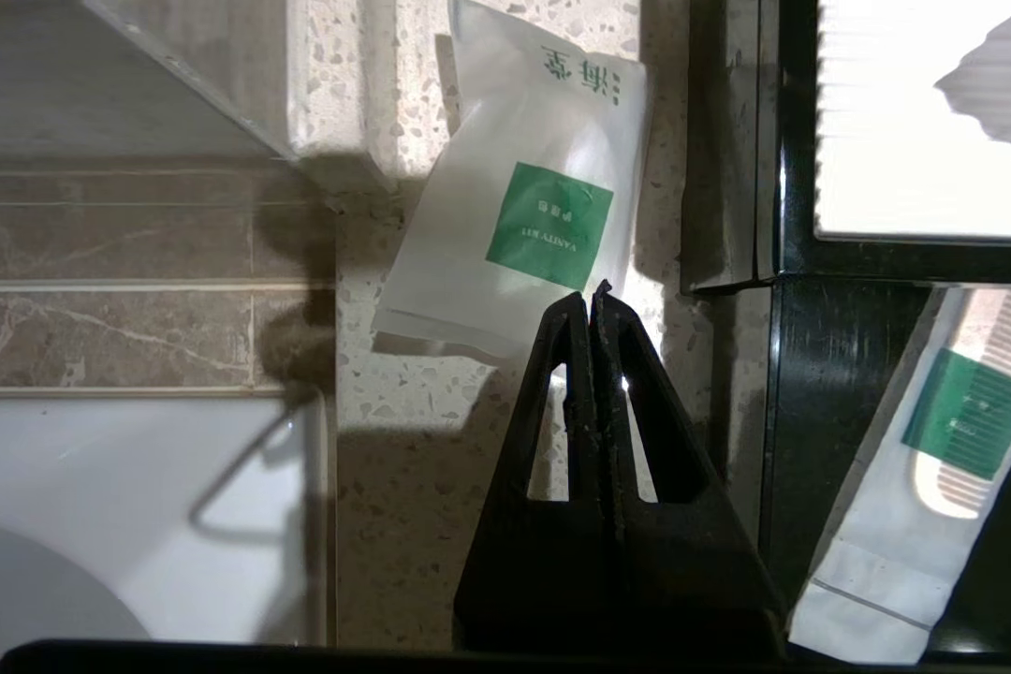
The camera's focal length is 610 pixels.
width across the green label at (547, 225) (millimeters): 29
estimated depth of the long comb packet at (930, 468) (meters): 0.168
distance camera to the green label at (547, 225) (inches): 6.5
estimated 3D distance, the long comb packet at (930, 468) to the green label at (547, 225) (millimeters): 126
